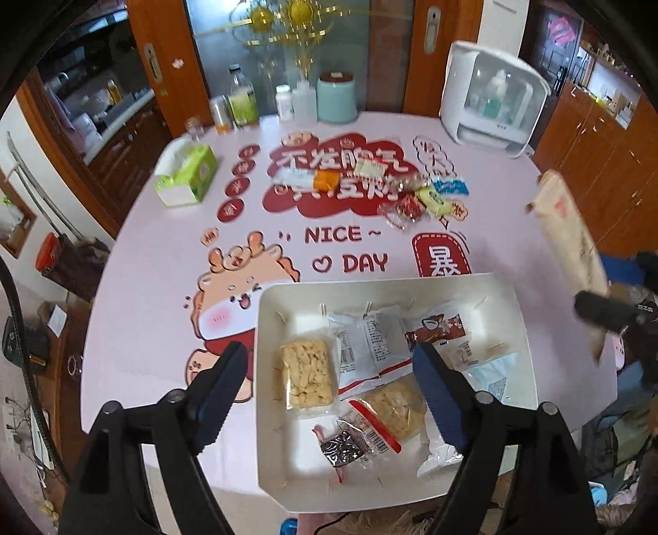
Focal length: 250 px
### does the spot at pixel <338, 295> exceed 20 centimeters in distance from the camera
Yes

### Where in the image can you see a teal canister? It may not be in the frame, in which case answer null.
<336, 97>

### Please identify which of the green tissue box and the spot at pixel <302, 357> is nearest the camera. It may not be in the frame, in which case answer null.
The spot at pixel <302, 357>

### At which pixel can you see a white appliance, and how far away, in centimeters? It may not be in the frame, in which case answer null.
<490, 99>, 41.5 centimeters

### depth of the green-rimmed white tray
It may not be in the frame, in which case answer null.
null

